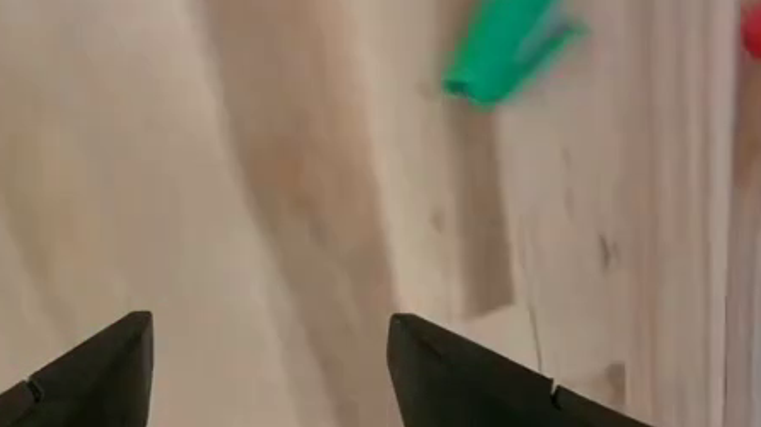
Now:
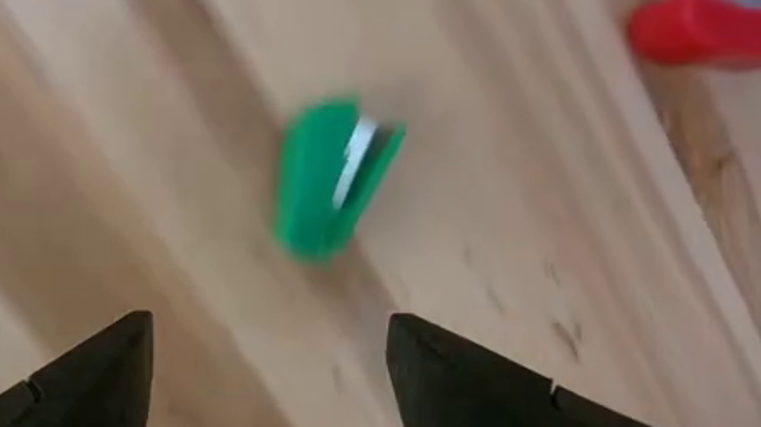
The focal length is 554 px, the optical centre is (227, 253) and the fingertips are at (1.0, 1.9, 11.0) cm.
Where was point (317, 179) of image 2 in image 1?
[504, 39]
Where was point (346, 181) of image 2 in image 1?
[530, 45]
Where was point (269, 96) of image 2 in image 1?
out of view
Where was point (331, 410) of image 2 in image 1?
[420, 248]
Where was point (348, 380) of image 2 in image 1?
[442, 226]
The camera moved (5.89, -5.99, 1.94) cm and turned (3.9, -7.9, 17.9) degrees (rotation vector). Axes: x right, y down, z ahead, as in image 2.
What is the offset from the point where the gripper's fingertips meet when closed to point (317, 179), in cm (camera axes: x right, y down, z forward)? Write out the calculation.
Match in image 1: (504, 39)
Lens distortion: small
With the camera's turn undone = (504, 39) rotated by (-3.9, 7.9, -17.9) degrees = (516, -22)
Parallax in y = -22 - 179 = -201 px
Pixels from centre = -22 - 253 = -275 px
Depth = (focal length · move down - pixels from centre · move ahead) / parallax = (554 · (-5.99) - (-275) · 1.94) / (-201) = (-3318.46 - (-533.5)) / (-201) = -2784.96 / (-201) = 13.9 cm
Right of the camera = (x - centre x) · depth / focal length = (317 - 227) · 13.9 / 554 = 2.3 cm
Down from the camera = (y - centre y) · depth / focal length = (179 - 253) · 13.9 / 554 = -1.9 cm
Offset = (right, down, depth) - fingertips = (2.3, -1.9, 13.9) - (1.0, 1.9, 11.0) = (1.3, -3.8, 2.9) cm
If I closed now, would that point be between the fingertips? no
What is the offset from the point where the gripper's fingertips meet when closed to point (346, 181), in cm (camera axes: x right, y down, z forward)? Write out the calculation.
Match in image 1: (530, 45)
Lens distortion: small
With the camera's turn undone = (530, 45) rotated by (-3.9, 7.9, -17.9) degrees = (545, -27)
Parallax in y = -27 - 181 = -208 px
Pixels from centre = -27 - 253 = -280 px
Depth = (focal length · move down - pixels from centre · move ahead) / parallax = (554 · (-5.99) - (-280) · 1.94) / (-208) = (-3318.46 - (-543.2)) / (-208) = -2775.26 / (-208) = 13.3 cm
Right of the camera = (x - centre x) · depth / focal length = (346 - 227) · 13.3 / 554 = 2.9 cm
Down from the camera = (y - centre y) · depth / focal length = (181 - 253) · 13.3 / 554 = -1.7 cm
Offset = (right, down, depth) - fingertips = (2.9, -1.7, 13.3) - (1.0, 1.9, 11.0) = (1.9, -3.6, 2.3) cm
If I closed now, would that point be between the fingertips? no
